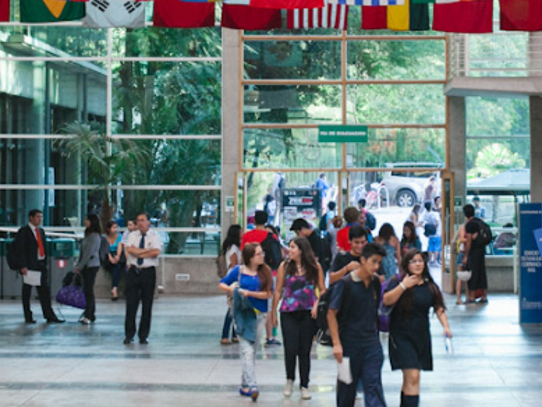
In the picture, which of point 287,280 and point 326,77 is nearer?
point 287,280

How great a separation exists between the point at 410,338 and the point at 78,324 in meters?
10.8

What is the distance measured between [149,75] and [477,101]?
801 centimetres

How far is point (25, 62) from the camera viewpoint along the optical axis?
93.2ft

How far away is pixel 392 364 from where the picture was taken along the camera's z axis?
10.5 meters

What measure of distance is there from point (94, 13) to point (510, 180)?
12.8 meters

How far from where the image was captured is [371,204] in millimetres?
28645

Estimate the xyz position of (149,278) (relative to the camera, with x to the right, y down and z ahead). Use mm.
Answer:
(-1762, 1084, 16979)

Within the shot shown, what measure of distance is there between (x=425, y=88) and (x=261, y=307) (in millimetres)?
16555

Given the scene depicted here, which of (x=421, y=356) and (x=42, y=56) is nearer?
(x=421, y=356)

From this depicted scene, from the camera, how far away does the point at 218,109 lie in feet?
91.9

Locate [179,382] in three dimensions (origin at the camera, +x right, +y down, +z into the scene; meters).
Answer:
(-1.06, 2.07, 13.52)

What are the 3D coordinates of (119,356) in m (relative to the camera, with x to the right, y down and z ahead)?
(-2.06, 2.07, 15.87)

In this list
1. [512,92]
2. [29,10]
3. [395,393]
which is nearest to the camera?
[395,393]

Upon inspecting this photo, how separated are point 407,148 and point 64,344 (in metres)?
13.3

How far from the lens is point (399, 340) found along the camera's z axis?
10.4 meters

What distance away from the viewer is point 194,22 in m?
20.0

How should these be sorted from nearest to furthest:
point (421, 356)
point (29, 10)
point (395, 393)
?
point (421, 356)
point (395, 393)
point (29, 10)

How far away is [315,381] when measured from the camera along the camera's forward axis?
13624mm

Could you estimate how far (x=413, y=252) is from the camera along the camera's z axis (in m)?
10.4

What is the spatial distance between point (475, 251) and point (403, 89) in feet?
18.8

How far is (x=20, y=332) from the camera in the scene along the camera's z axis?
18.7m
